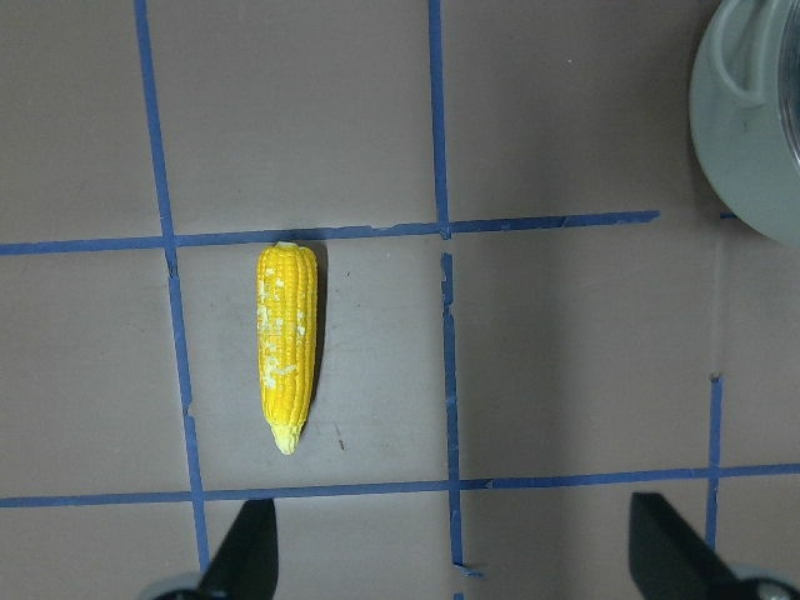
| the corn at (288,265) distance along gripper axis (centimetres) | 30.6 |
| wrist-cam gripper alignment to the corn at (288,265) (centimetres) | left by 10.6; up by 5.2 |
